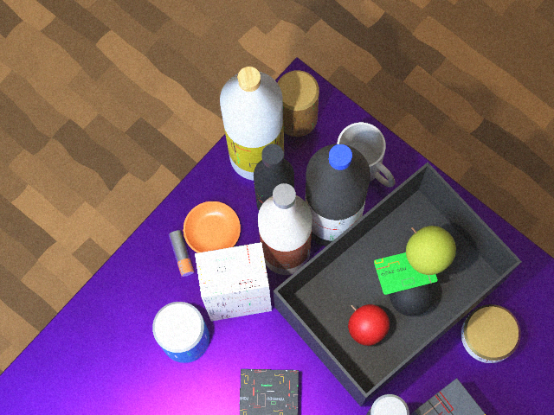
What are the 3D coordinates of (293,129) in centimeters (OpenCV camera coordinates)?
(2.7, -12.4, 169.2)

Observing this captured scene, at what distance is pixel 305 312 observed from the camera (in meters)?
1.644

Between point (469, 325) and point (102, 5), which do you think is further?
point (102, 5)

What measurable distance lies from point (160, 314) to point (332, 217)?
28.4 centimetres

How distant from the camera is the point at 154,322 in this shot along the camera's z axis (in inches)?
60.52

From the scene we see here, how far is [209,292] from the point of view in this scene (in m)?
1.476

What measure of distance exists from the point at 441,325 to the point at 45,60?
4.146ft

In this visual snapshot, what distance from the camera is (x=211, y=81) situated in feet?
8.048

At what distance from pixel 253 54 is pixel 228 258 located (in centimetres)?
107.0

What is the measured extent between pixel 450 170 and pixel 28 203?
0.941 metres

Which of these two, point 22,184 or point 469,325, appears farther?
point 22,184

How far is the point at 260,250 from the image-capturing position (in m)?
1.492

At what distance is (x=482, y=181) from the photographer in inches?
93.47

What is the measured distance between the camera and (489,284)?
165.2 centimetres

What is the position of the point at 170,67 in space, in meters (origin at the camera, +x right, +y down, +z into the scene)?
(-0.246, -0.324, 2.465)

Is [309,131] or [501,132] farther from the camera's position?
[501,132]

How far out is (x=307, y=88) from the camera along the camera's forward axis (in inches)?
63.83

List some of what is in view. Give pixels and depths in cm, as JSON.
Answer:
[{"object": "can", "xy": [181, 332], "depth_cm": 153.0}, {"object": "card", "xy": [399, 274], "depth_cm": 158.7}]
